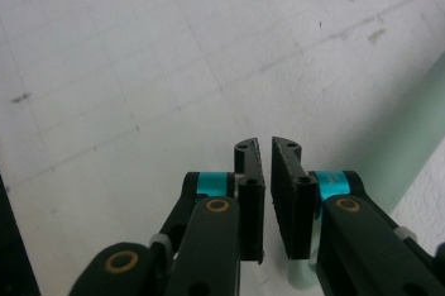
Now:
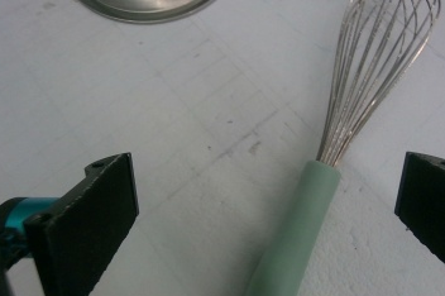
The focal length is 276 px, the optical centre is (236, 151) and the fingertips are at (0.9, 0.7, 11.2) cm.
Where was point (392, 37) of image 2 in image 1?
out of view
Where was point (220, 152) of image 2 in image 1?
[333, 32]
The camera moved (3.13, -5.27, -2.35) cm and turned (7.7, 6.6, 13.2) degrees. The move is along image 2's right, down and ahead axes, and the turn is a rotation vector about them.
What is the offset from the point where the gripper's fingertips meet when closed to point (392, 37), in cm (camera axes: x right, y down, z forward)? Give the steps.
In image 1: out of view, so can't triangulate
Depth ~ 21.6 cm
Right of the camera ~ 12.4 cm
Down from the camera ~ -9.0 cm
From the fingertips = (right, down, depth) - fingertips = (12.4, -9.0, 21.6) - (0.9, 0.7, 11.2) = (11.5, -9.7, 10.4) cm
Between the fingers? no
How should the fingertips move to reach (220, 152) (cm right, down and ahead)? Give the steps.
In image 1: (333, 32)
Lens distortion: small
With the camera's turn undone = (333, 32) rotated by (-7.7, -6.6, -13.2) degrees = (272, 62)
Disparity in y = 62 - 152 = -90 px
Pixels from centre = 62 - 151 = -89 px
Depth = (focal length * move down - pixels from centre * move ahead) / disparity = (276 * (-5.27) - (-89) * (-2.35)) / (-90) = (-1454.52 - 209.15) / (-90) = -1663.67 / (-90) = 18.5 cm
Right of the camera = (x - centre x) * depth / focal length = (220 - 236) * 18.5 / 276 = -1.1 cm
Down from the camera = (y - centre y) * depth / focal length = (152 - 151) * 18.5 / 276 = 0.1 cm
From the fingertips = (right, down, depth) - fingertips = (-1.1, 0.1, 18.5) - (0.9, 0.7, 11.2) = (-2.0, -0.6, 7.3) cm
Between the fingers? no
